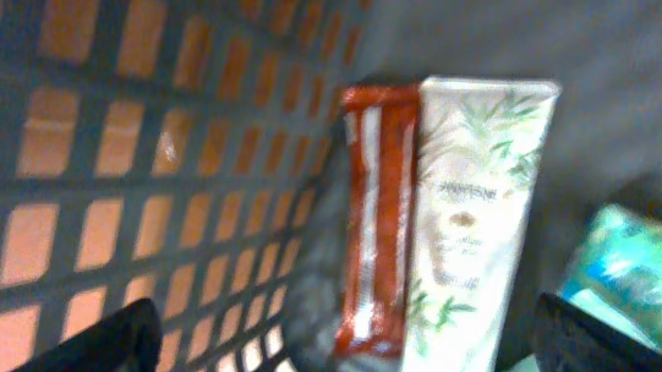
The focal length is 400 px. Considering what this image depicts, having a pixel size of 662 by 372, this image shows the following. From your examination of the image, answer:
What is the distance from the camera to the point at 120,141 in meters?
0.147

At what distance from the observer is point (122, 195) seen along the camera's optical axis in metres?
0.155

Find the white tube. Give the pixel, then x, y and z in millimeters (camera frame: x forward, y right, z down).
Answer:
(470, 225), at (219, 78, 22)

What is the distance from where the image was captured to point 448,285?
0.222m

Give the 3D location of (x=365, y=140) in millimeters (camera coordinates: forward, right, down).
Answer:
(254, 22, -29)

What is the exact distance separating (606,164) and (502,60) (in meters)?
0.084

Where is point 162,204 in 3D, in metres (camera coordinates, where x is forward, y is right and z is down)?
(0.172, -0.071, 0.008)

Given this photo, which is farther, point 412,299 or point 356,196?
point 356,196

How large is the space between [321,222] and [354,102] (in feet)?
0.281

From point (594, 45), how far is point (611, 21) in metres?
0.015

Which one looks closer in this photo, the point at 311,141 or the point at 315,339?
the point at 311,141

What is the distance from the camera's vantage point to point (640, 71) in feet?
0.672

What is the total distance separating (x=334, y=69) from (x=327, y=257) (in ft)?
0.421

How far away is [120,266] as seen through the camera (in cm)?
16.4

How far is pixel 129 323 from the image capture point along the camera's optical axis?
8.5 cm

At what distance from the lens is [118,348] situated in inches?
3.17

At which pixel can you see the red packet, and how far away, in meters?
[378, 213], 0.247 meters

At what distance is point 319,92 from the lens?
240 millimetres

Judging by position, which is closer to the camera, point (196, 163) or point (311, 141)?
point (196, 163)

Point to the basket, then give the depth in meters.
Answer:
(140, 140), 0.154 meters
